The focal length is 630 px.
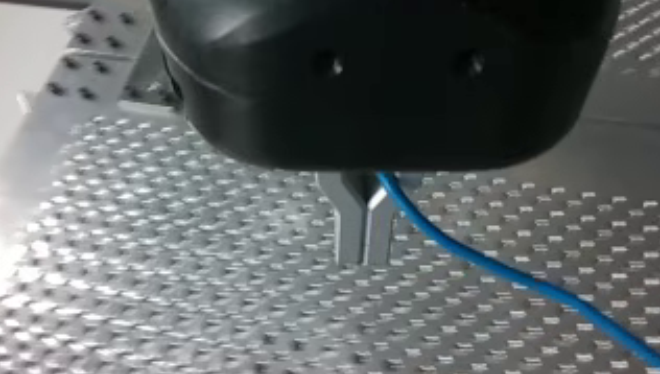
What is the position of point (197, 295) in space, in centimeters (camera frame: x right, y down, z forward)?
(-9.1, 7.4, 42.8)

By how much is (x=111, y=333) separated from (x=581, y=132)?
36.3 cm

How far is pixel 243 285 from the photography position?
42.7 centimetres

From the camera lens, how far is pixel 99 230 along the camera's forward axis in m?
0.460

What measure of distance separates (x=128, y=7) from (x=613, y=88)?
0.424 meters

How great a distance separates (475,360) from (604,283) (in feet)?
0.330

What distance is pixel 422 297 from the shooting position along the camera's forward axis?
1.365 ft

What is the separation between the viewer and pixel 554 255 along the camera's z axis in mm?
423

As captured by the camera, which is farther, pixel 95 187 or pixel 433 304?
pixel 95 187

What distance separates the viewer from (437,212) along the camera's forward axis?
0.448 m

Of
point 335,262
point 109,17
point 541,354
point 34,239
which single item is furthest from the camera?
point 109,17

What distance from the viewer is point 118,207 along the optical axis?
1.543ft

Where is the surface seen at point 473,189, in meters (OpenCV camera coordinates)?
(0.102, 0.002, 0.457)

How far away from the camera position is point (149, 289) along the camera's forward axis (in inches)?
16.94

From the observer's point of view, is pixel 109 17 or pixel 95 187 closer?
pixel 95 187

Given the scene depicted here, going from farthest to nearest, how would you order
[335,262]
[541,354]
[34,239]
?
[34,239], [335,262], [541,354]

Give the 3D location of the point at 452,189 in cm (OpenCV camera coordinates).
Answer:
(8.8, 0.2, 45.9)

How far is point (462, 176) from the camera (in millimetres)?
463

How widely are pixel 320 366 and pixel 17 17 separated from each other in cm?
49.3

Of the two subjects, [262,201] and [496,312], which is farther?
[262,201]

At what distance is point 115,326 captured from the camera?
0.417 meters

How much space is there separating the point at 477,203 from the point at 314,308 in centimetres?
13.8

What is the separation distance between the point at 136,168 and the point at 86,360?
0.153m
